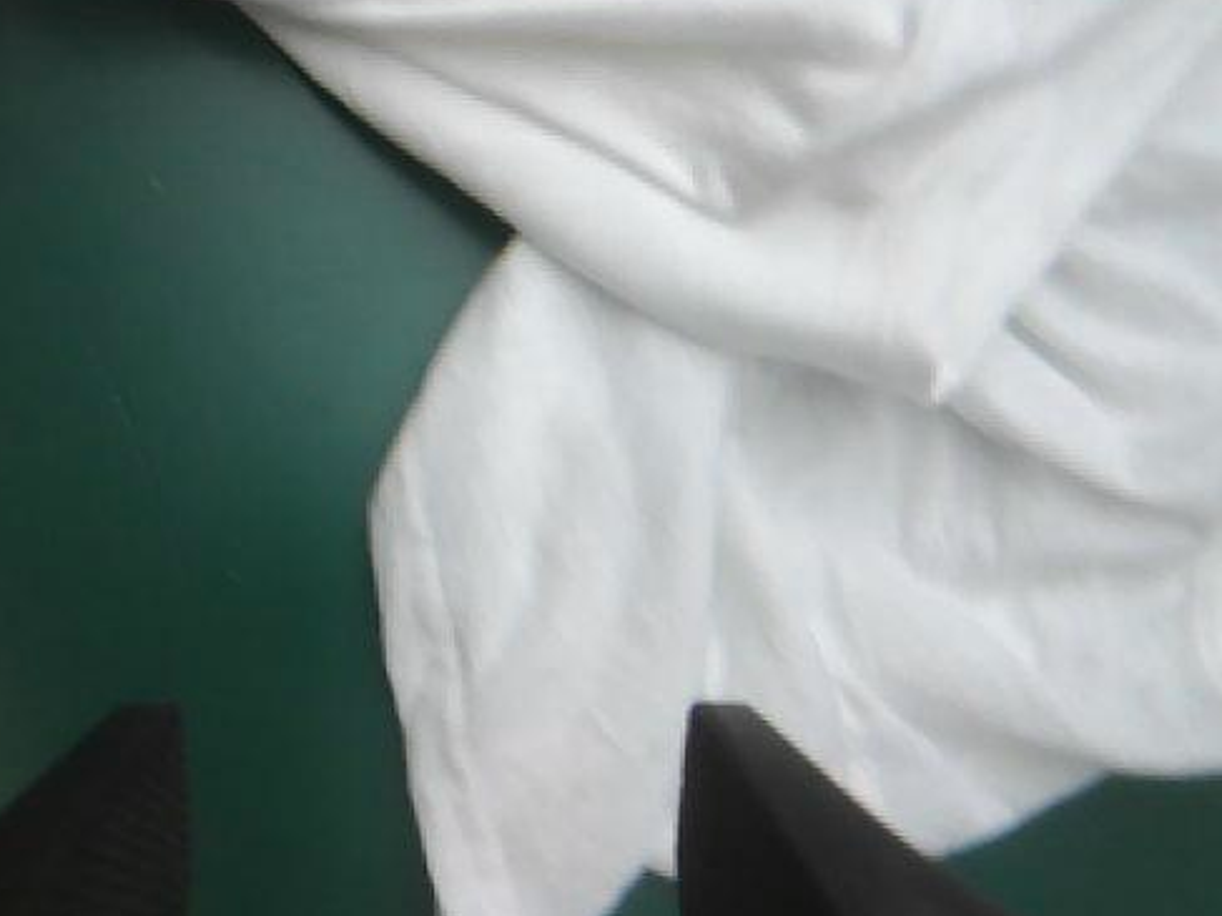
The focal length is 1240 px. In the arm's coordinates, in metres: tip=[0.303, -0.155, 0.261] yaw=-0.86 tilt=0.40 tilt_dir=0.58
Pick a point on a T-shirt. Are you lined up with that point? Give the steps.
T-shirt: at (844, 302)
Going straight down, the gripper lands at: (397, 621)
Gap right in the picture ≈ 0.108 m
Gap up in the picture ≈ 0.073 m
Picture right, in the arm's axes = (cos(yaw), sin(yaw)) = (cos(-0.86), sin(-0.86)) = (0.652, -0.758)
Picture up, in the arm's axes = (-sin(yaw), cos(yaw)) = (0.758, 0.652)
Move = gap right × picture right + gap up × picture up = 0.108 × (0.652, -0.758) + 0.073 × (0.758, 0.652) = (0.126, -0.034) m
Target = tip + move = (0.303, -0.155) + (0.126, -0.034) = (0.429, -0.189) m
Distance to move = √(0.126² + (-0.034)²) = 0.131 m
Lined up (within 0.02 m)? 0.131 ≥ 0.02, so no
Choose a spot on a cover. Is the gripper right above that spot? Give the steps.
Cover: at (580, 528)
Going straight down, the gripper lands at: (397, 621)
Gap right in the picture ≈ 0.046 m
Gap up in the picture ≈ 0.021 m
Picture right, in the arm's axes = (cos(yaw), sin(yaw)) = (cos(-0.86), sin(-0.86)) = (0.652, -0.758)
Picture up, in the arm's axes = (-sin(yaw), cos(yaw)) = (0.758, 0.652)
Move = gap right × picture right + gap up × picture up = 0.046 × (0.652, -0.758) + 0.021 × (0.758, 0.652) = (0.046, -0.021) m
Target = tip + move = (0.303, -0.155) + (0.046, -0.021) = (0.349, -0.176) m
Distance to move = √(0.046² + (-0.021)²) = 0.051 m
Lined up (within 0.02 m)? 0.051 ≥ 0.02, so no
